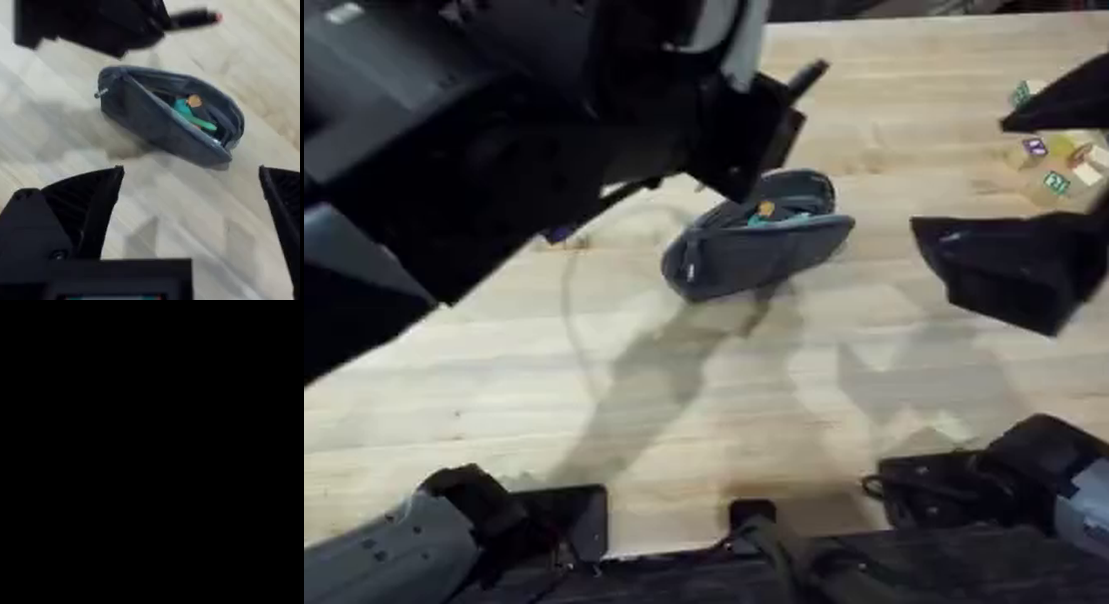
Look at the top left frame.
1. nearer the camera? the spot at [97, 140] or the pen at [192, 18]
The pen at [192, 18].
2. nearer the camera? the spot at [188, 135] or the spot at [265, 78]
The spot at [188, 135].
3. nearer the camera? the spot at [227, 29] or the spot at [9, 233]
The spot at [9, 233].
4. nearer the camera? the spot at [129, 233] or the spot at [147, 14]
The spot at [147, 14].
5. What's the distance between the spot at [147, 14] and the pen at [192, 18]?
About 1.9 inches.
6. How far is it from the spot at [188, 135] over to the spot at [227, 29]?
About 9.9 inches.
